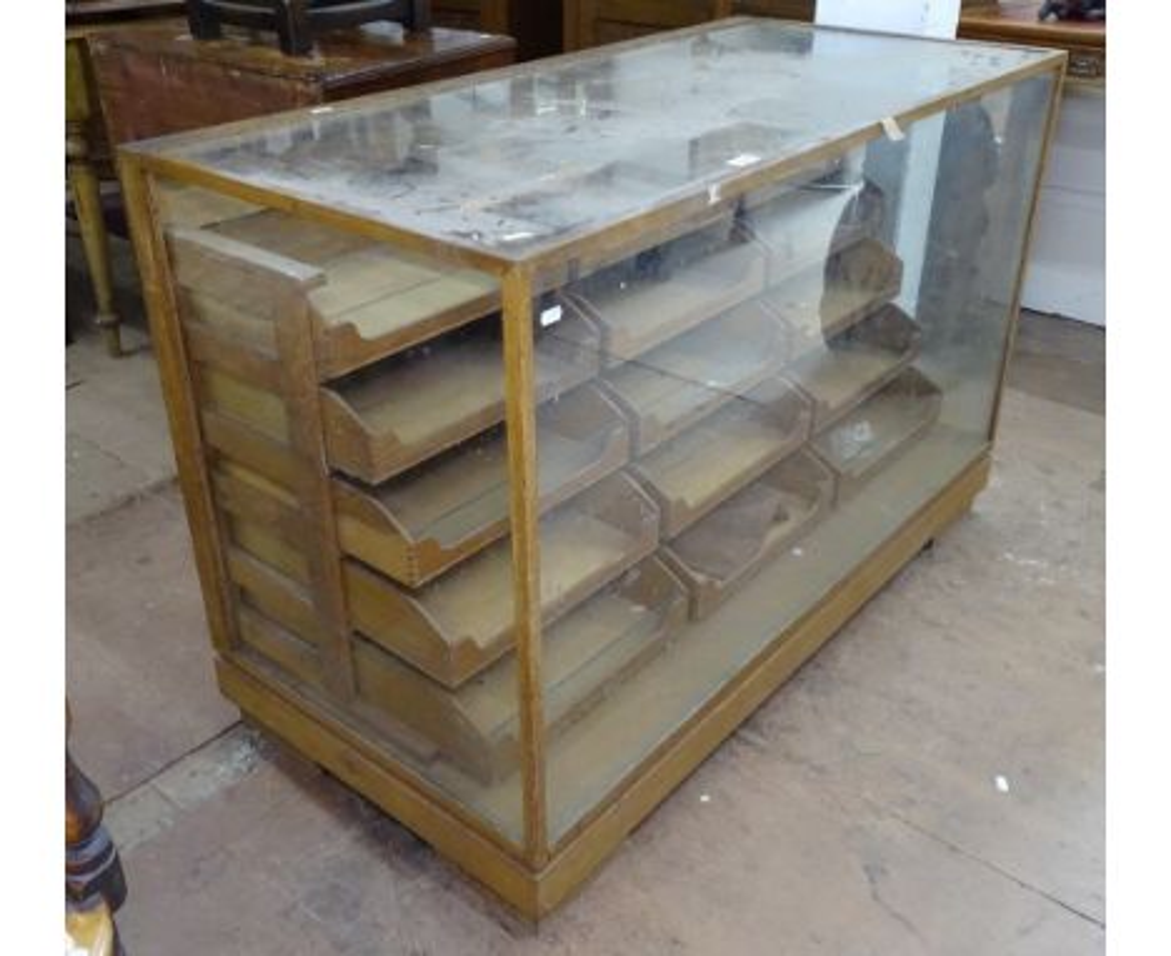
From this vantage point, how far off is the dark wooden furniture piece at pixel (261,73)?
Around 306.8cm.

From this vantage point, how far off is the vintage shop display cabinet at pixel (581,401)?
Around 239.6cm.

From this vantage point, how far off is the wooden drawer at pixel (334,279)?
Around 227.7cm.

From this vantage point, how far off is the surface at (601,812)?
Around 248.9cm.

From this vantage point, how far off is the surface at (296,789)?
Around 271.1cm.

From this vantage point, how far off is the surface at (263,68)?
Around 306.0cm.

